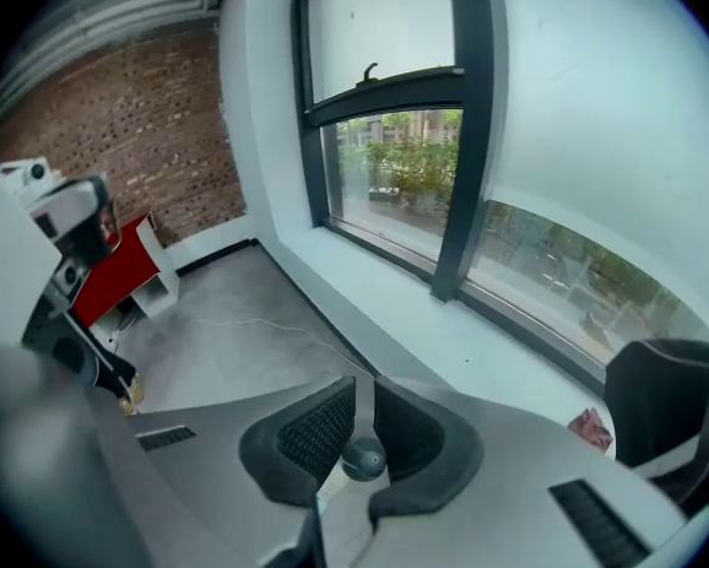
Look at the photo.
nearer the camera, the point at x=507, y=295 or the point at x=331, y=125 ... the point at x=507, y=295
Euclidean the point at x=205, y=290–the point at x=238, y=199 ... 101.4 cm
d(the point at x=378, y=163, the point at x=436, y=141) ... 29.6 cm
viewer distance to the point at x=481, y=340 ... 47.9 cm
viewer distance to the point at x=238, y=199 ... 172.7 cm
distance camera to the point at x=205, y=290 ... 140.8 cm
